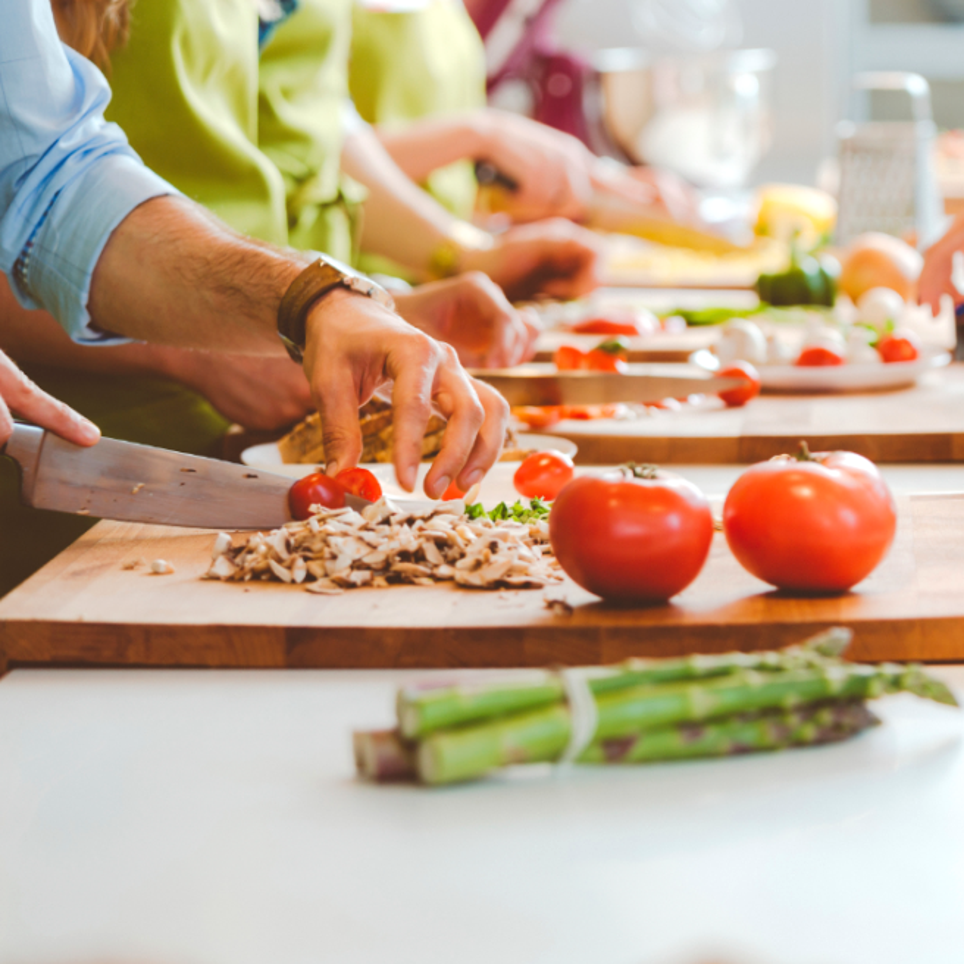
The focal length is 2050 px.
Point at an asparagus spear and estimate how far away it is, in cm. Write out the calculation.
Position in the image: (659, 711)
Opposite edges: (416, 756), (936, 681)
Size in the image = sqrt((936 - 416)^2 + (756 - 681)^2) = 525 px
Actual size: about 19.8 cm
Depth = focal length * actual size / size in the image = 2050 * 19.8 / 525 = 77.3 cm
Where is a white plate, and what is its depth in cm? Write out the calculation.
Position in the image: (379, 468)
Opposite edges: (247, 465), (576, 447)
Size in the image = sqrt((576 - 247)^2 + (465 - 447)^2) = 329 px
Actual size: about 19.3 cm
Depth = focal length * actual size / size in the image = 2050 * 19.3 / 329 = 120.3 cm
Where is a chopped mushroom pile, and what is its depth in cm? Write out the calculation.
Position in the image: (394, 550)
Opposite edges: (215, 553), (550, 550)
Size in the image = sqrt((550 - 215)^2 + (553 - 550)^2) = 335 px
Actual size: about 15.9 cm
Depth = focal length * actual size / size in the image = 2050 * 15.9 / 335 = 97.3 cm
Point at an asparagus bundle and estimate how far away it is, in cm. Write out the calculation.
Position in the image: (641, 714)
Opposite edges: (354, 745), (941, 684)
Size in the image = sqrt((941 - 354)^2 + (745 - 684)^2) = 590 px
Actual size: about 22.4 cm
Depth = focal length * actual size / size in the image = 2050 * 22.4 / 590 = 77.8 cm
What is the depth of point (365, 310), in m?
1.06
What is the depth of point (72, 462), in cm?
100.6
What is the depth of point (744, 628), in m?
0.90
